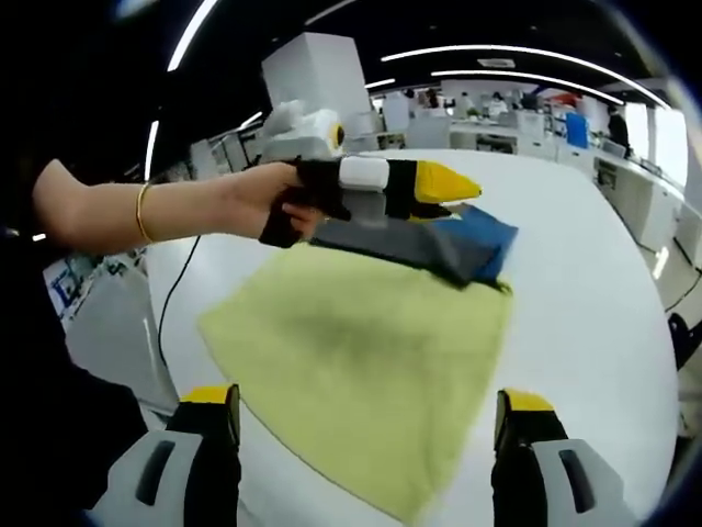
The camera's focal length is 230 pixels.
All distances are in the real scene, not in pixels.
Q1. What's the length of the vector from the point at 170,358 to the point at 296,88? A rough figure will do.
A1. roughly 133 inches

Q2. The point at 302,237 — depth? A rough figure will do.
A2. roughly 8 inches

Q3. Camera-to-point at 255,407 range? A rough figure will do.
A3. roughly 7 inches

Q4. Ranking the point at 165,277 and the point at 170,358 by distance from the camera, which comes out farther?
A4. the point at 165,277

Q5. Between the point at 421,266 and the point at 363,429, what's closest to the camera?
A5. the point at 363,429

Q6. I'd like the distance from the camera to the point at 296,88. A rough figure will do.
A6. roughly 86 inches

